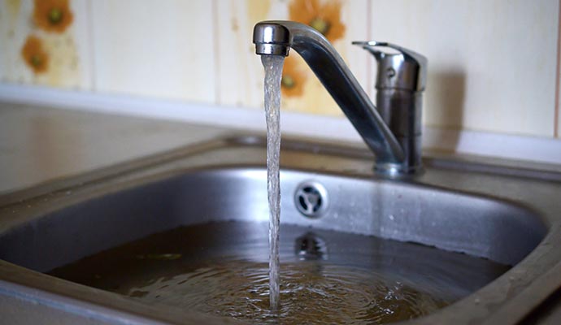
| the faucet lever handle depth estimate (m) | 1.078 |
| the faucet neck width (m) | 0.024 |
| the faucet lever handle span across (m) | 0.041 |
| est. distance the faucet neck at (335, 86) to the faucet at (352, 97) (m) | 0.018 |
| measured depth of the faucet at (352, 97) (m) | 1.033 |
